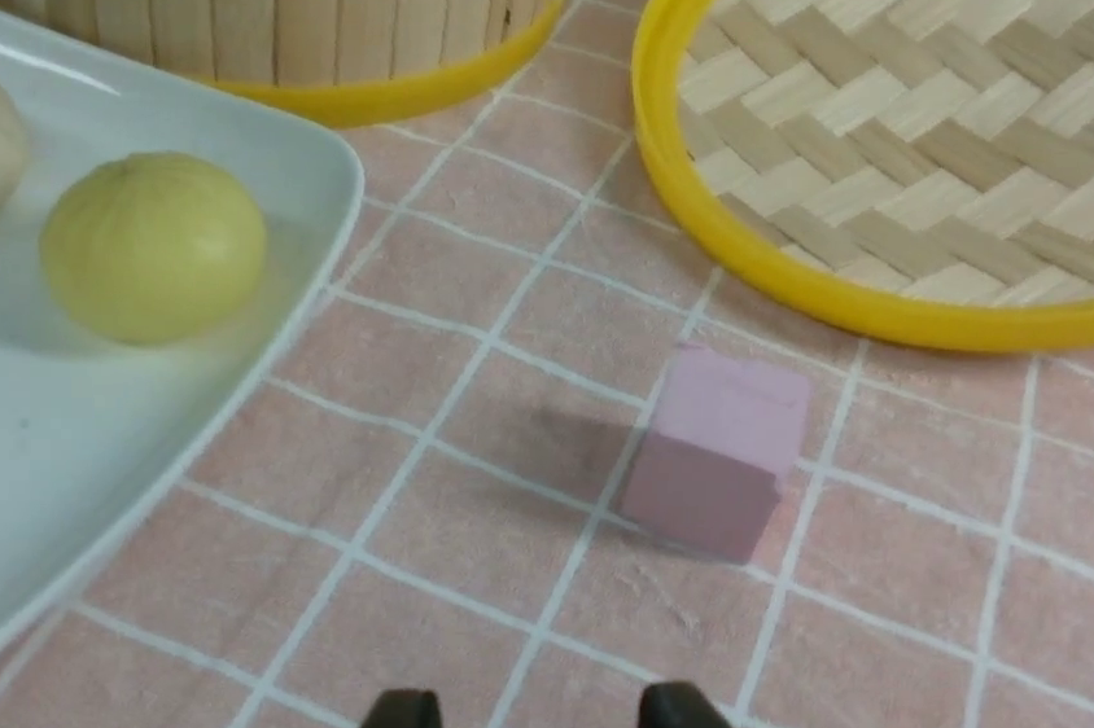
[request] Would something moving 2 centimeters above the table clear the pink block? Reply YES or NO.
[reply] NO
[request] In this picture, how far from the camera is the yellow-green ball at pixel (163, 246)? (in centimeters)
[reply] 27.9 centimeters
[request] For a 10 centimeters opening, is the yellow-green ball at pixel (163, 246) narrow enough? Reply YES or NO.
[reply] YES
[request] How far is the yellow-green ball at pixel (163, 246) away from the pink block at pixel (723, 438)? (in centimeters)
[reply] 13.9 centimeters
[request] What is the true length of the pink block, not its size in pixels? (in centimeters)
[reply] 4.7 centimeters
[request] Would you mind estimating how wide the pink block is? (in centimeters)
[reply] 3.3 centimeters
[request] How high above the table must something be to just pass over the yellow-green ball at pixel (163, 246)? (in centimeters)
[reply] 4.5 centimeters
